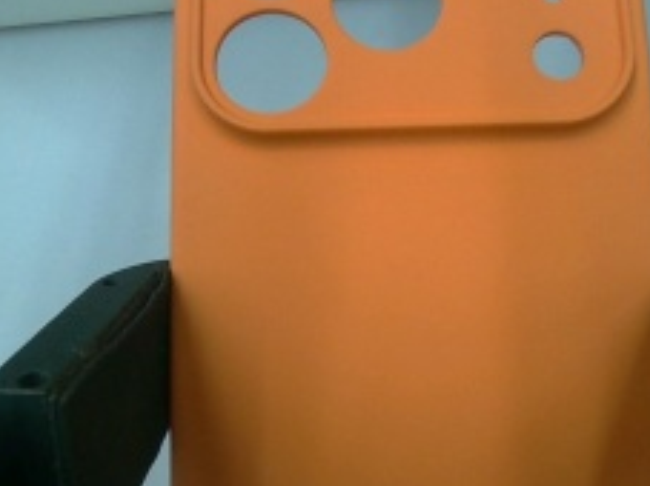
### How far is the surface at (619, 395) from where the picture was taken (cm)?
8.1

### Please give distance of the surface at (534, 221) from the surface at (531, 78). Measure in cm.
2.0

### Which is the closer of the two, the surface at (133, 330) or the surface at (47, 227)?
surface at (133, 330)

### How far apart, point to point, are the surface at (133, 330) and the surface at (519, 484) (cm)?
5.3

